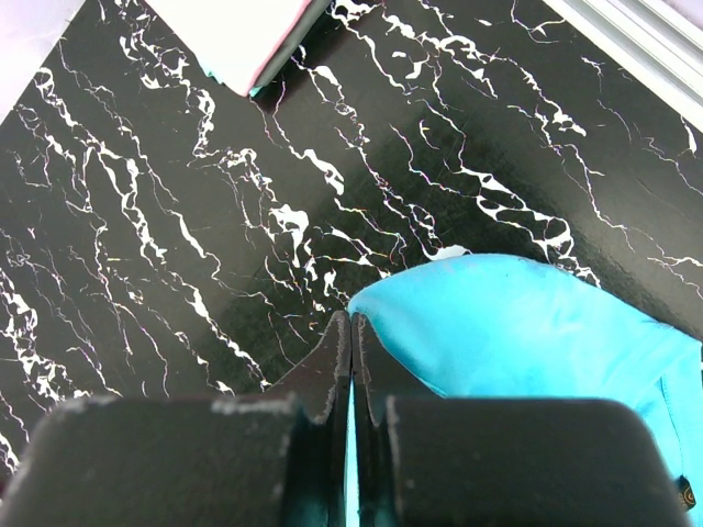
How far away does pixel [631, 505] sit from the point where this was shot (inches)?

That's 1.2 in.

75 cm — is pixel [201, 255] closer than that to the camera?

yes

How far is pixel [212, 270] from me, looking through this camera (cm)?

40.6 cm.

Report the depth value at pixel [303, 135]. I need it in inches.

Close to 14.8 in.

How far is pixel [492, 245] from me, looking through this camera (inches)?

It's 12.8 in away.

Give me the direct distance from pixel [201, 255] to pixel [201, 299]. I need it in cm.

Looks like 4.2 cm.

